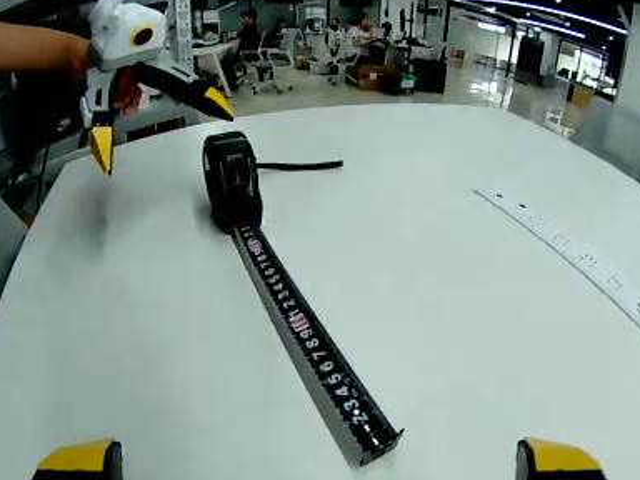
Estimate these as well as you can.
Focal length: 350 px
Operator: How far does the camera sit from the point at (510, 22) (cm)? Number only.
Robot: 498.3
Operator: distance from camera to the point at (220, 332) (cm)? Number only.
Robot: 23.7
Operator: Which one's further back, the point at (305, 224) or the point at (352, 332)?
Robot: point at (305, 224)
